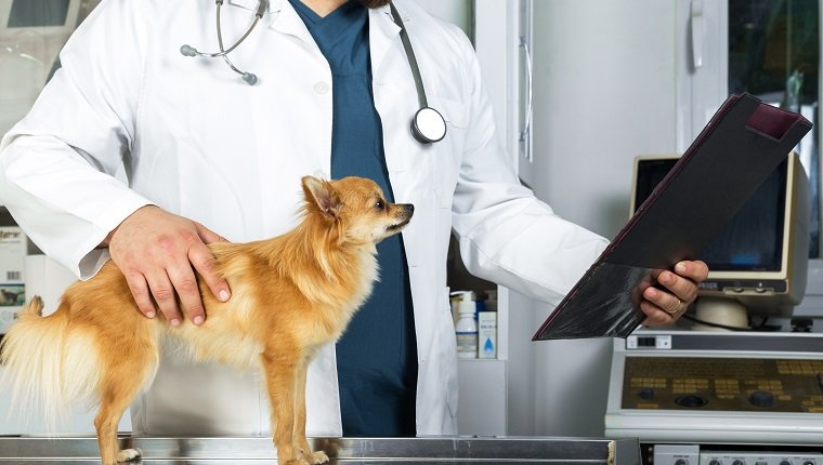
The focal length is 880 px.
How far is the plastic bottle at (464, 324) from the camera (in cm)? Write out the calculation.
Opposite edges: (466, 291), (466, 358)
Physical span ≈ 14.3 cm
Span in pixels = 358 − 291 = 67 px
Distance = focal length × physical span / span in pixels = 880 × 14.3 / 67 = 187.8 cm
